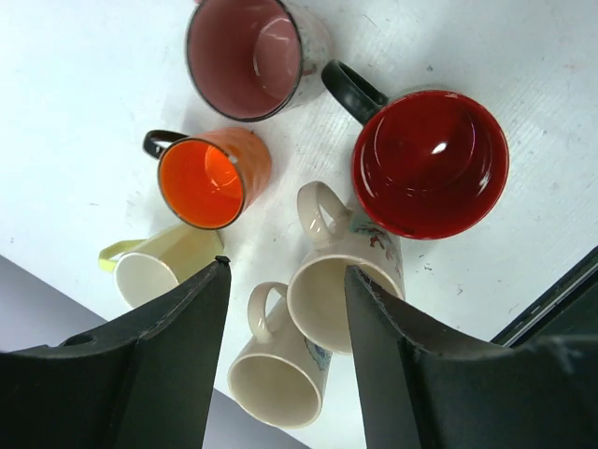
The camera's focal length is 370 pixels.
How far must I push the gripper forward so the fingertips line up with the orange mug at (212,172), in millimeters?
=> 227mm in the pointing direction.
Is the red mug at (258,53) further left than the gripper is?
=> Yes.
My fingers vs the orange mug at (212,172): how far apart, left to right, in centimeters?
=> Approximately 9.3cm left.
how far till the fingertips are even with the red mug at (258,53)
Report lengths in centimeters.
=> 26.7cm ahead.
